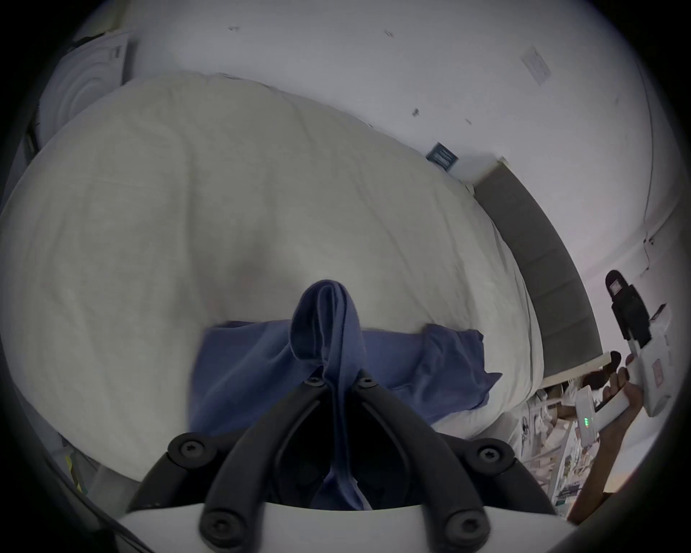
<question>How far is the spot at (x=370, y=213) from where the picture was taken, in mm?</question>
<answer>Approximately 396 mm.</answer>
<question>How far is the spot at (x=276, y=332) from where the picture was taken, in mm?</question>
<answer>Approximately 199 mm.</answer>
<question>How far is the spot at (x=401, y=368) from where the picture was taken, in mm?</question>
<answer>Approximately 259 mm.</answer>
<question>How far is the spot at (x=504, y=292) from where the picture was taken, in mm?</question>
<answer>Approximately 574 mm.</answer>
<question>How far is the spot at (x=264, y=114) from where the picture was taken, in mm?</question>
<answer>Approximately 416 mm.</answer>
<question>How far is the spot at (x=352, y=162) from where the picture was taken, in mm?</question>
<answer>Approximately 470 mm.</answer>
